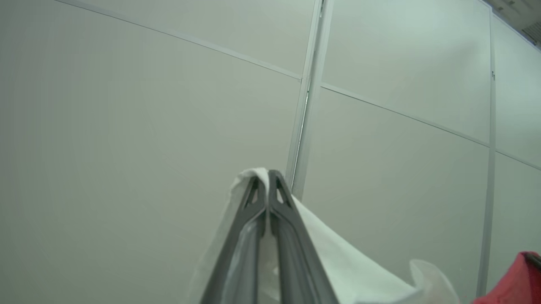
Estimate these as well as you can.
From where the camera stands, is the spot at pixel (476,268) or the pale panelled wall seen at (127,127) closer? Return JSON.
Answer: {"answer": "pale panelled wall seen at (127,127)"}
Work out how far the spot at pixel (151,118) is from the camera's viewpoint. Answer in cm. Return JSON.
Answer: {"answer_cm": 54}
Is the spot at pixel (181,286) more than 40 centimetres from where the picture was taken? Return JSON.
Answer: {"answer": true}
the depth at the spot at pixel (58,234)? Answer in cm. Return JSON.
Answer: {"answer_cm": 46}
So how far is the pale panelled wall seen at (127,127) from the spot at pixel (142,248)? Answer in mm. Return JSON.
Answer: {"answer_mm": 311}
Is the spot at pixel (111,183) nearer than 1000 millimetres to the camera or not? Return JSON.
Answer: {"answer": true}
